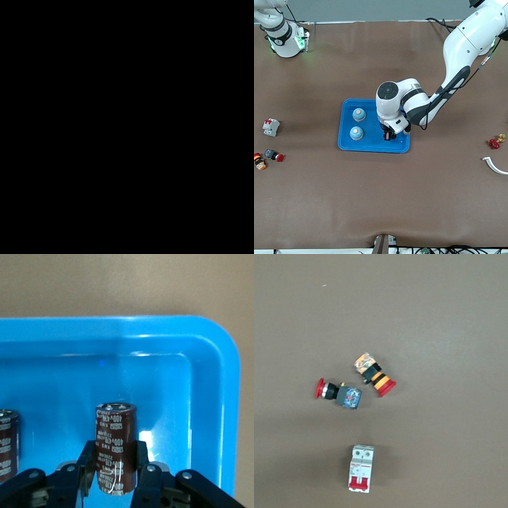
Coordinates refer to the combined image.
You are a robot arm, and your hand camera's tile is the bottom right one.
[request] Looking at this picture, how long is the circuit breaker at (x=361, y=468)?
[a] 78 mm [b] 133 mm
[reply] [a] 78 mm
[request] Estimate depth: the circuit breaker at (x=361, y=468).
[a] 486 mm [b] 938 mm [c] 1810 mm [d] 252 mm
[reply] [a] 486 mm
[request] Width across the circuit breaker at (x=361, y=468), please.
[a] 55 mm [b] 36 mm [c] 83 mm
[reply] [b] 36 mm
